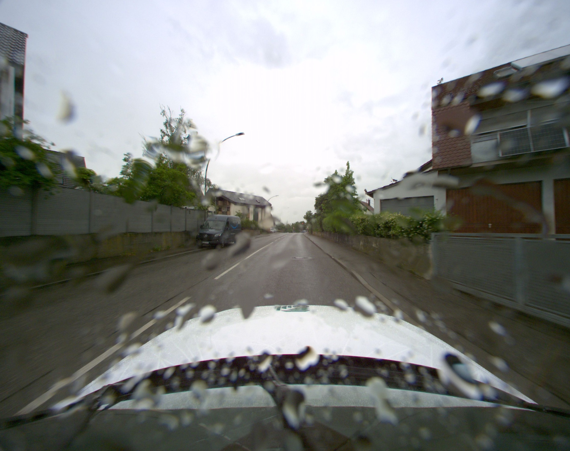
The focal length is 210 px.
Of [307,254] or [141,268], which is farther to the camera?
[307,254]

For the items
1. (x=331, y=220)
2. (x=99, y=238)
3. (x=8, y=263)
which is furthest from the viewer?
(x=331, y=220)

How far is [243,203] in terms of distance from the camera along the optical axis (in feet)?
184

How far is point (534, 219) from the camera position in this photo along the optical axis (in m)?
9.38

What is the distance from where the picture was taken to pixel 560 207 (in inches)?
353

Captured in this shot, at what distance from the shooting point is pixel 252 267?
802cm

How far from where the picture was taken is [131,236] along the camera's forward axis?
437 inches

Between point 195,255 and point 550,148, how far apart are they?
54.0 ft

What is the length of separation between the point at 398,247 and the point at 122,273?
381 inches

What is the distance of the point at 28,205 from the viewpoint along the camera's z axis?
22.8ft

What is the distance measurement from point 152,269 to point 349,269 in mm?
7194

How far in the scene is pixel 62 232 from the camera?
7918 millimetres

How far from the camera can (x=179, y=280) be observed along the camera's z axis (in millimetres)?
6309

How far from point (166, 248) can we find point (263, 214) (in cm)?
5009

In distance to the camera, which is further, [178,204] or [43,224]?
[178,204]

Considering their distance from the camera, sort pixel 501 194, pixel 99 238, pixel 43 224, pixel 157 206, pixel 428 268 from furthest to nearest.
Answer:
pixel 157 206, pixel 501 194, pixel 99 238, pixel 43 224, pixel 428 268

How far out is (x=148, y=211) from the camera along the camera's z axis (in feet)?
41.4

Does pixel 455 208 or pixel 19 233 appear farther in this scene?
pixel 455 208

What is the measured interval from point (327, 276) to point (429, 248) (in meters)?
2.85

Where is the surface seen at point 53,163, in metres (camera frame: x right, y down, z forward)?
(-7.93, -2.02, 7.19)

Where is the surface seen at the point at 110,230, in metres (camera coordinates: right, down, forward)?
(-8.34, 0.28, 9.99)

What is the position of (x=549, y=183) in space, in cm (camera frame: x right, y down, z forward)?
(1108, -172, 906)

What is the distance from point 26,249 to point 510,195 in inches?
744
